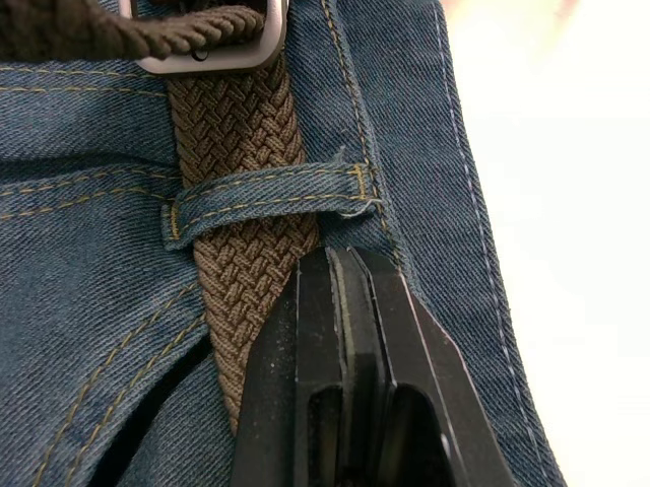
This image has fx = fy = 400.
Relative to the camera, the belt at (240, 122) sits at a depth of 9.6 cm.
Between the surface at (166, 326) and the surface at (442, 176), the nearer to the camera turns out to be the surface at (166, 326).
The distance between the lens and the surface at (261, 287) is 8.8 cm.
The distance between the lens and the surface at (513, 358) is 9.0 cm.
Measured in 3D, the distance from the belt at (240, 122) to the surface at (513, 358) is 8.4 cm.
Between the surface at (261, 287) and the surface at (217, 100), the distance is 4.7 cm.
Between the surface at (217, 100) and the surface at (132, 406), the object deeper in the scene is the surface at (217, 100).
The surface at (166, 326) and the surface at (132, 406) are 1.6 cm apart.
